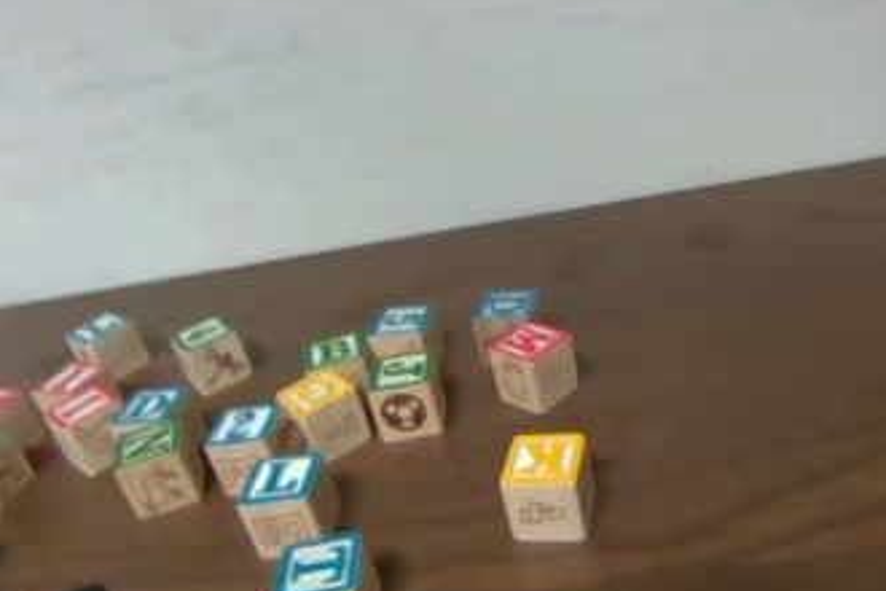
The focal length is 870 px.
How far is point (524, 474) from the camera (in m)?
0.336
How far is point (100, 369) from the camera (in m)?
0.470
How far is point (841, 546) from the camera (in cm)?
31.7
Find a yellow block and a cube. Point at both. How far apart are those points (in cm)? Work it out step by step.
Yellow block: at (546, 458), depth: about 34.1 cm
Cube: at (291, 503), depth: about 34.6 cm
Offset across the image: about 10.3 cm
Depth offset = 34.6 - 34.1 = 0.5 cm
Total distance = sqrt(offset across the image^2 + depth offset^2) = sqrt(10.3^2 + 0.5^2) = 10.3 cm
